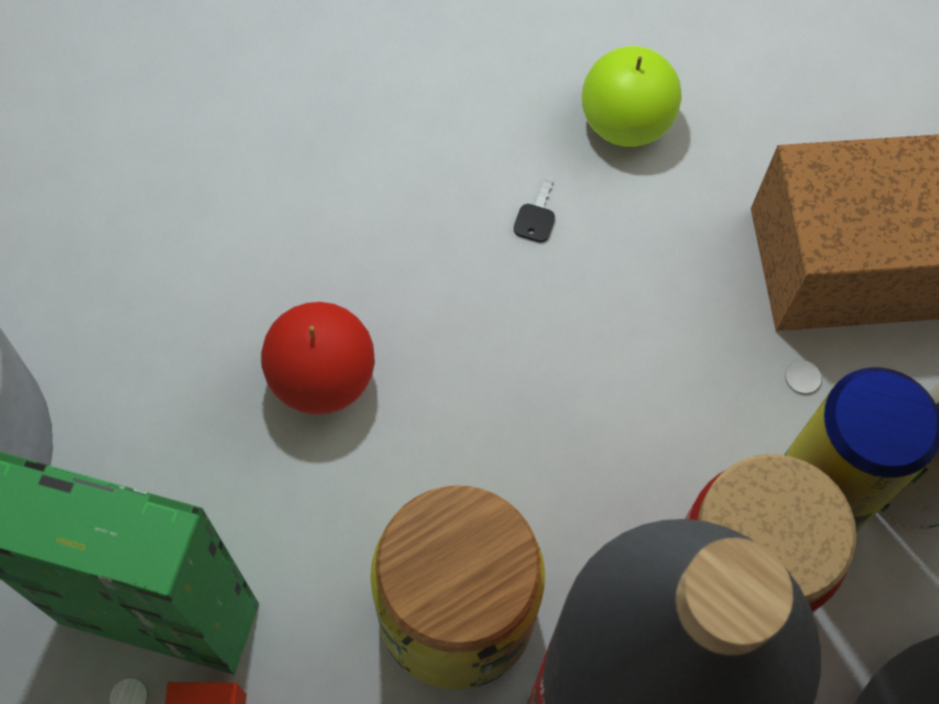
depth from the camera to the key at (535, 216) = 75.7 centimetres.
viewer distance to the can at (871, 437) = 56.4 centimetres.
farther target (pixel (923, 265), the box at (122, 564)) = Pixel (923, 265).
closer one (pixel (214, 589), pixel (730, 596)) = Pixel (730, 596).
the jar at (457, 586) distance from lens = 56.8 centimetres.
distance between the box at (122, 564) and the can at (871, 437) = 32.3 centimetres.
